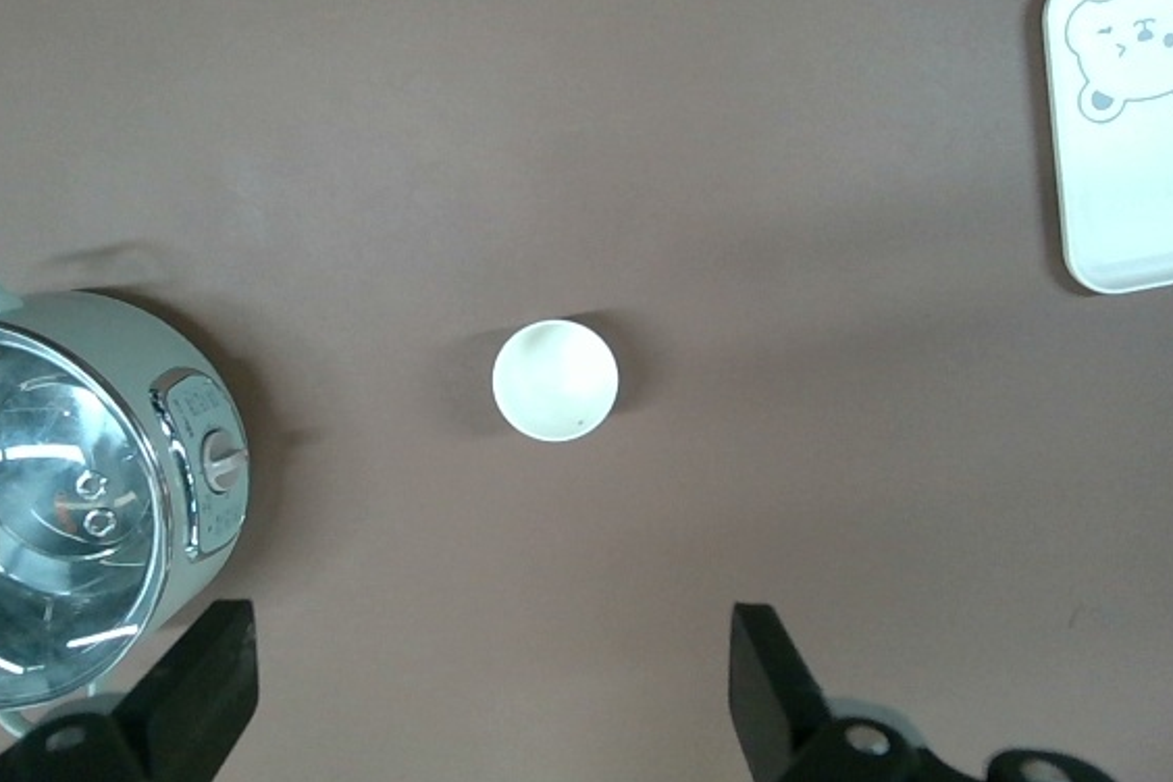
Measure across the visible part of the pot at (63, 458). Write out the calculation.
Physical span ~ 25.3 cm
Edges: (60, 294), (60, 697)
Span in pixels = 697 - 294 = 403 px
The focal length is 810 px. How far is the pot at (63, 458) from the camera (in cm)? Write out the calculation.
Depth = focal length * physical span / span in pixels = 810 * 25.3 / 403 = 50.9 cm
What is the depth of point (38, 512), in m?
0.519
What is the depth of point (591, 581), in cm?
60.3
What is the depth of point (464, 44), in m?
0.552
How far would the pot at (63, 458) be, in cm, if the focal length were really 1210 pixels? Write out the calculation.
Depth = focal length * physical span / span in pixels = 1210 * 25.3 / 403 = 76.0 cm
